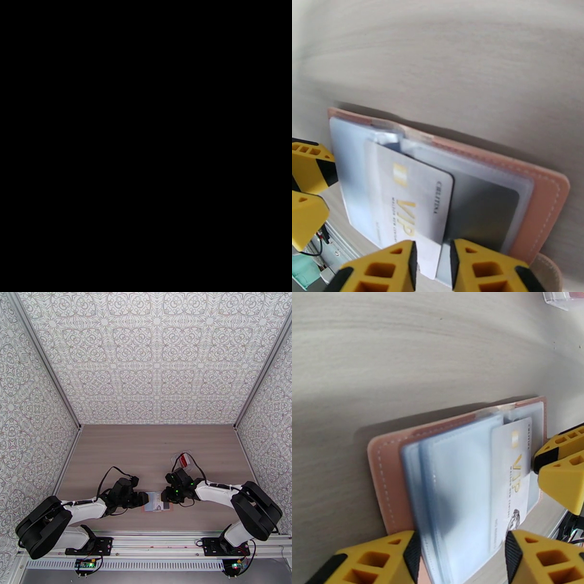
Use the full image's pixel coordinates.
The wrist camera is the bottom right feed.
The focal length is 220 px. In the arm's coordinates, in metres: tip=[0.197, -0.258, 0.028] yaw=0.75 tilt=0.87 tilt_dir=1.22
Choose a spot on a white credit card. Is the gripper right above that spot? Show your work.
White credit card: at (510, 479)
Where the gripper would land: (443, 537)
Offset right in the picture ≈ 0.057 m
Offset up in the picture ≈ 0.018 m
Picture right, in the arm's axes = (cos(yaw), sin(yaw)) = (cos(0.75), sin(0.75)) = (0.732, 0.682)
Picture up, in the arm's axes = (-sin(yaw), cos(yaw)) = (-0.682, 0.732)
Move = offset right × picture right + offset up × picture up = 0.057 × (0.732, 0.682) + 0.018 × (-0.682, 0.732) = (0.029, 0.052) m
New position = tip + move = (0.197, -0.258) + (0.029, 0.052) = (0.226, -0.206) m
Distance to move = √(0.029² + 0.052²) = 0.060 m
Lined up (within 0.02 m)? 0.060 ≥ 0.02, so no
